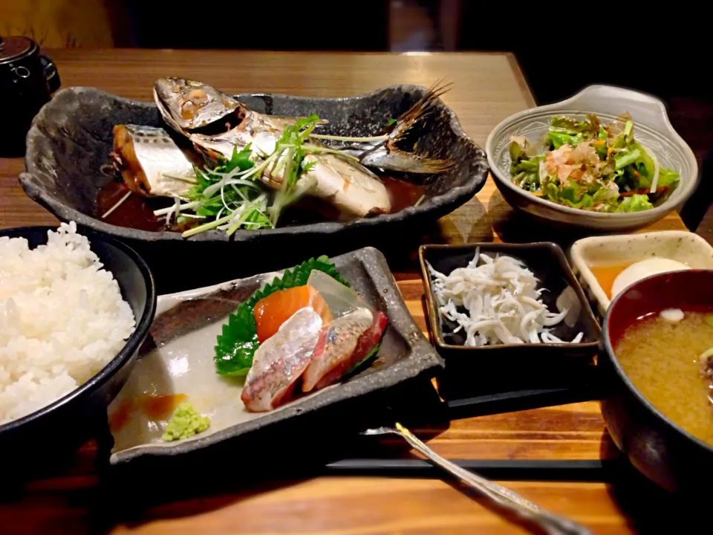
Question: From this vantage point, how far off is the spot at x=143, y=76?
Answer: around 60.1 centimeters

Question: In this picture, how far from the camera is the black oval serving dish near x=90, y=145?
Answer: around 46.9 centimeters

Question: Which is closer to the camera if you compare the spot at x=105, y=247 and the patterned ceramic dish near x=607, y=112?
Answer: the spot at x=105, y=247

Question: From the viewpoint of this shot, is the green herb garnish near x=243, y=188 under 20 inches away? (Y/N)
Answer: Y

